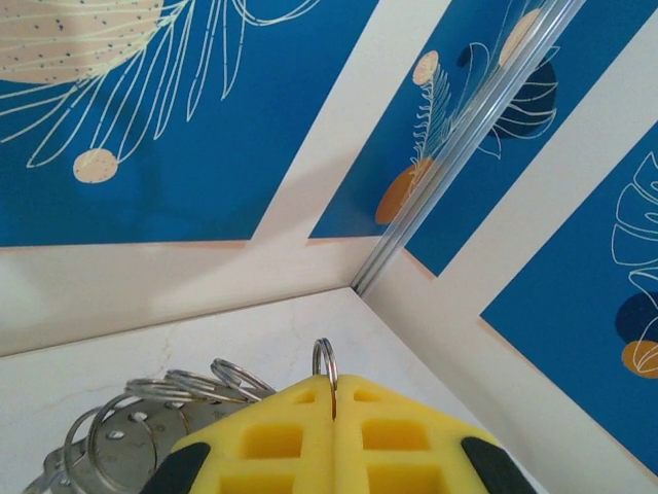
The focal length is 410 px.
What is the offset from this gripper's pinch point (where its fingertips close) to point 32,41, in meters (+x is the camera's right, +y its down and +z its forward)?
(-0.198, -0.170, 0.171)

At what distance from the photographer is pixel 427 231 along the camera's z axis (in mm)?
846

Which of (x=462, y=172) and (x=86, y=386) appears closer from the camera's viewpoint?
(x=86, y=386)

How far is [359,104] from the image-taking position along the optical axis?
0.53m

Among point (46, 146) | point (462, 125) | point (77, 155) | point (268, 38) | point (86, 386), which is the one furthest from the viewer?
point (462, 125)

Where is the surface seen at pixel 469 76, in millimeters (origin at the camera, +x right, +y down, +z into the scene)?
(232, -282, 667)

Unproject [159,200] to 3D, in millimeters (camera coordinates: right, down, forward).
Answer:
(-176, -48, 417)

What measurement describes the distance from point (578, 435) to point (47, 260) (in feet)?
2.71

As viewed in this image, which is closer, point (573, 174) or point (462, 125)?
point (573, 174)

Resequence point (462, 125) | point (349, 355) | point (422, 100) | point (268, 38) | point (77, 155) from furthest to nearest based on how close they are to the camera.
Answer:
1. point (462, 125)
2. point (349, 355)
3. point (422, 100)
4. point (268, 38)
5. point (77, 155)

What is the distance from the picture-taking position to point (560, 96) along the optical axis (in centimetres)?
69.4

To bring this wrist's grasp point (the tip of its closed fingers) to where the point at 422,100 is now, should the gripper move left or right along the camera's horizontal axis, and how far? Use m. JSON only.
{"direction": "right", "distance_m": 0.141}

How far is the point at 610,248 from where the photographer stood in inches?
25.97

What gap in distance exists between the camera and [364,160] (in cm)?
62.4

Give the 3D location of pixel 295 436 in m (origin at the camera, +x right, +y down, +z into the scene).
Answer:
(-0.006, 0.034, 0.071)

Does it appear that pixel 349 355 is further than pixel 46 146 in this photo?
Yes

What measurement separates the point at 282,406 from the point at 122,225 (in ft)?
1.28

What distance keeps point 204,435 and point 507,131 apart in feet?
2.64

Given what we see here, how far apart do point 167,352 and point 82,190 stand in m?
0.23

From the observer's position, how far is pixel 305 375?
59.2 centimetres

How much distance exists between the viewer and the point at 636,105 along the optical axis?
0.63 m

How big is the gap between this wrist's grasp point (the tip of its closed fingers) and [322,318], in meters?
0.65

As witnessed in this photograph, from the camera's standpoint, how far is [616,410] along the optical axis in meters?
0.66

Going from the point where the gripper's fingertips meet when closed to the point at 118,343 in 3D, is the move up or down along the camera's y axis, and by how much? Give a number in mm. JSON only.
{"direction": "down", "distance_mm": 79}

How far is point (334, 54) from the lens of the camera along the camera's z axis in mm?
444

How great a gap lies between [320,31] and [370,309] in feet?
1.88

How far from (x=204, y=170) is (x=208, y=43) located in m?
0.13
